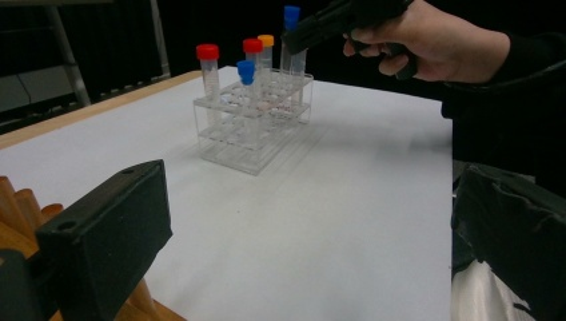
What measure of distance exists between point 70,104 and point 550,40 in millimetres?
2470

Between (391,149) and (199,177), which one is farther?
(391,149)

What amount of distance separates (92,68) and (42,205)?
226.9cm

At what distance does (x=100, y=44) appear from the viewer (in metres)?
2.084

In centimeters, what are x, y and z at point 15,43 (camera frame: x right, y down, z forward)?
(-151.3, -66.4, 163.2)

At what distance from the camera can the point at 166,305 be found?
0.631ft

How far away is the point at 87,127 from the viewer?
1.351 feet

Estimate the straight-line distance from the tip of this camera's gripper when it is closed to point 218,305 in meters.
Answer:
0.131

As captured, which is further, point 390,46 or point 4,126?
point 4,126

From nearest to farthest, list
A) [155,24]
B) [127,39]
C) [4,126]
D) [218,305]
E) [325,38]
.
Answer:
[218,305], [325,38], [4,126], [127,39], [155,24]

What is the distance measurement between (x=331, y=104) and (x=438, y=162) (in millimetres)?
213

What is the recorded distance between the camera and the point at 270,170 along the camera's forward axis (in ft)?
1.086

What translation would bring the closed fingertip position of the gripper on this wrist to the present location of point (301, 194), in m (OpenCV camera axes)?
(0.009, 0.027, 0.182)

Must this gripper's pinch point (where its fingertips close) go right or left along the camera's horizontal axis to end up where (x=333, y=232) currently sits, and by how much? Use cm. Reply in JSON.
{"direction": "right", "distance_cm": 3.4}

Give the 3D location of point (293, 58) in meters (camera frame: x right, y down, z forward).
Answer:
(0.013, -0.130, 0.366)

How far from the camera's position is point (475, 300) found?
194 millimetres

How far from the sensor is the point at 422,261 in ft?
0.743

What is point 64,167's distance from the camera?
32.7 centimetres

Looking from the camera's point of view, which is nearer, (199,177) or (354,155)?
(199,177)

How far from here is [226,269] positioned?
21.8 cm

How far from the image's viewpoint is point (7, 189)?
187 mm

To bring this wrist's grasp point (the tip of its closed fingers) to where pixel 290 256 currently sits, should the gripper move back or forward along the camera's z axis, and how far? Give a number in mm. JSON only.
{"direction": "forward", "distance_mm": 116}

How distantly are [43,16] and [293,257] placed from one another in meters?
2.256

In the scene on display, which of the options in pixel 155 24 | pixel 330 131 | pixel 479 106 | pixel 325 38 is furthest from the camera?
pixel 155 24

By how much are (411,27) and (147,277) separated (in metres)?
0.317

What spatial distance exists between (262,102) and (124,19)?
2408 millimetres

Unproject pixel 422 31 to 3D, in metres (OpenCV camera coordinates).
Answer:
(0.135, -0.126, 0.279)
